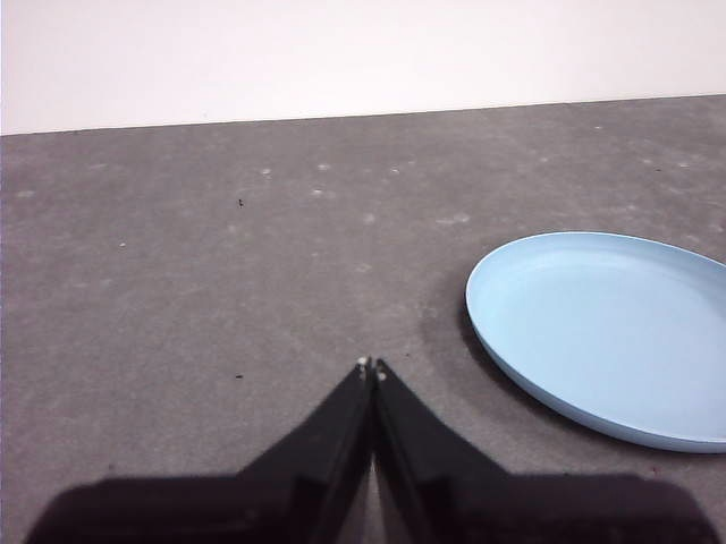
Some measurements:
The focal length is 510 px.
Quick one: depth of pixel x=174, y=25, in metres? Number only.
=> 0.666
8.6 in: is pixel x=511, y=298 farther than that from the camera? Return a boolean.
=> True
